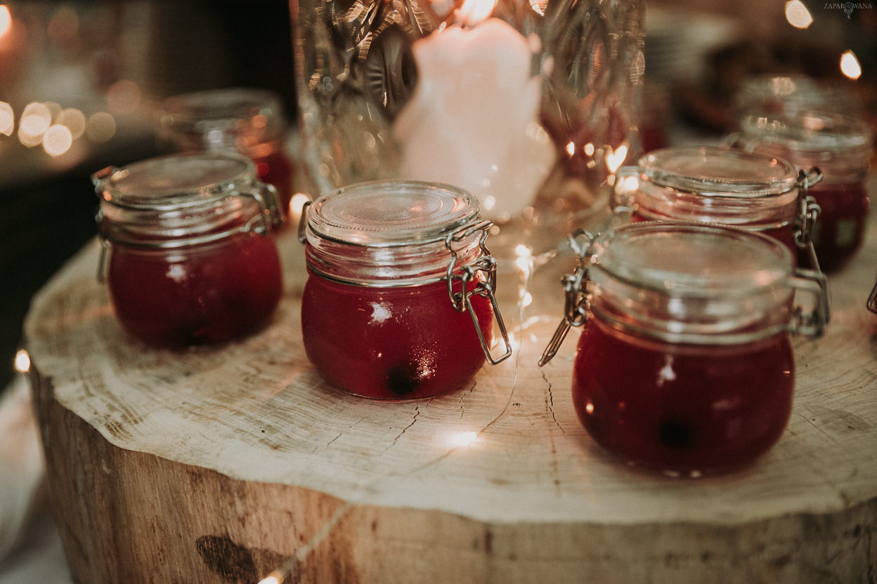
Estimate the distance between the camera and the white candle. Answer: It's about 20.2 inches away.
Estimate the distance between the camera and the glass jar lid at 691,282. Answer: It's about 14.5 inches away.
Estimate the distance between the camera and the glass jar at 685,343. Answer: It's about 14.6 inches away.
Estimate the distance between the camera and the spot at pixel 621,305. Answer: It's about 15.0 inches away.
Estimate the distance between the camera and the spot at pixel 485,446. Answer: It's about 16.1 inches away.
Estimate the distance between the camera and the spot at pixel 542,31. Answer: It's about 20.0 inches away.
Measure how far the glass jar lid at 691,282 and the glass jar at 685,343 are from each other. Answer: It comes to 0.8 inches.
